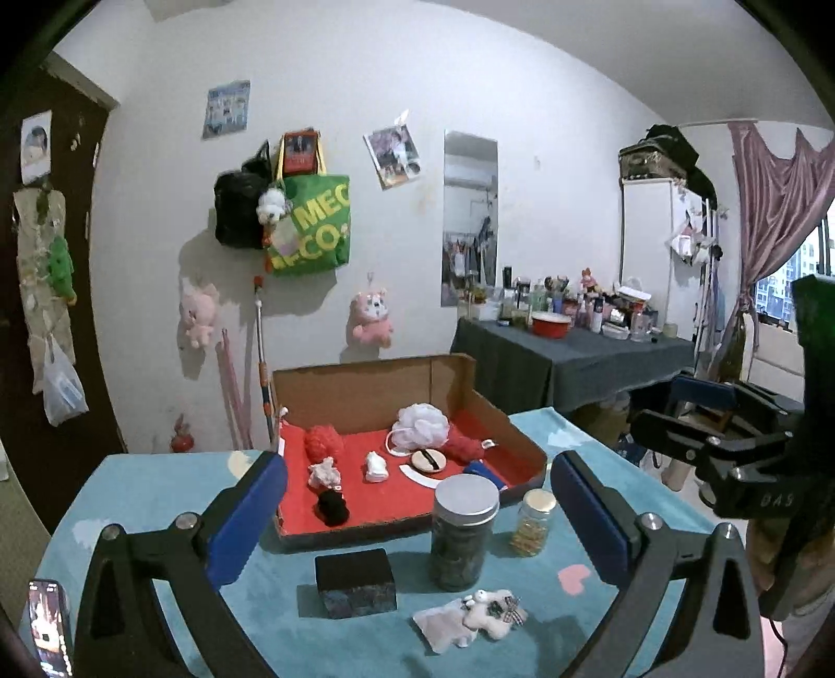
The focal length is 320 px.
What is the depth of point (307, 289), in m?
1.260
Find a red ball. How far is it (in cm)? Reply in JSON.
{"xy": [323, 441], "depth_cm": 46.0}
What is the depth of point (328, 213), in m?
1.020
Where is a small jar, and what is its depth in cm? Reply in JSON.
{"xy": [465, 509], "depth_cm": 23.7}
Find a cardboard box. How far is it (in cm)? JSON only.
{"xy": [355, 396], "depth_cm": 54.9}
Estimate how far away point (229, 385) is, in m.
1.257
